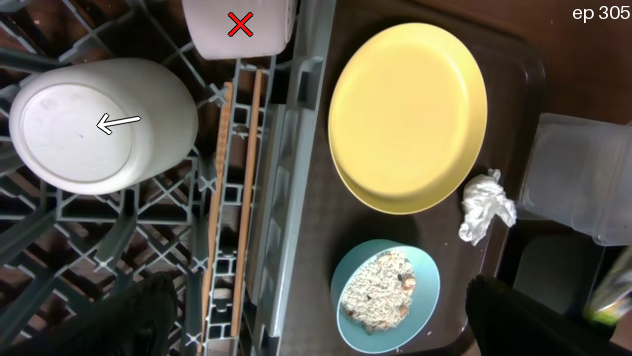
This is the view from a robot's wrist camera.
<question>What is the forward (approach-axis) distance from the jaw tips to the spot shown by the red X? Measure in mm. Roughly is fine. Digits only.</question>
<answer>116</answer>
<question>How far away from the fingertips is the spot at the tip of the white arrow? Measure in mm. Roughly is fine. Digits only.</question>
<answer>119</answer>
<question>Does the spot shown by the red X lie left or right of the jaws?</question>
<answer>left</answer>
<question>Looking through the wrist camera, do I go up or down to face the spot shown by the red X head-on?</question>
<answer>up</answer>
